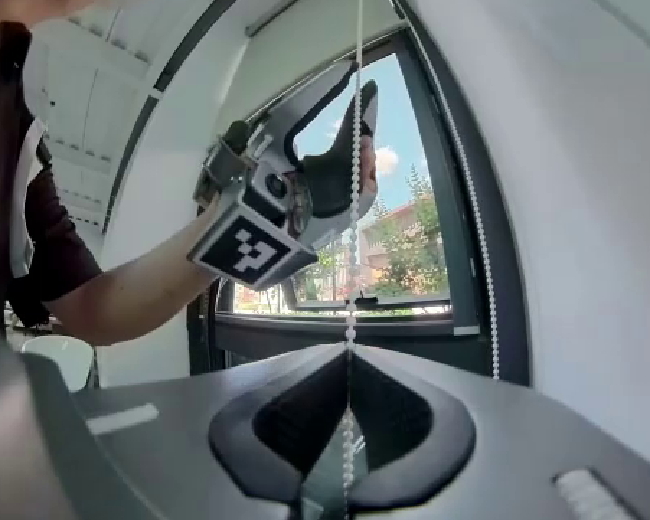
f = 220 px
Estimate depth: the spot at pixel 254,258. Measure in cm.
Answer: About 14.4 cm.
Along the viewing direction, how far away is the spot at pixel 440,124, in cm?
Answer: About 27.1 cm.
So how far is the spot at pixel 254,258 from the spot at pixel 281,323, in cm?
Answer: About 28.8 cm.
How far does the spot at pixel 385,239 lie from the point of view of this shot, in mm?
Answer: About 593 mm.
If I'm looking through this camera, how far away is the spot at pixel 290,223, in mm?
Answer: About 146 mm.
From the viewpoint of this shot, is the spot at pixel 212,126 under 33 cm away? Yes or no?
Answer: No.
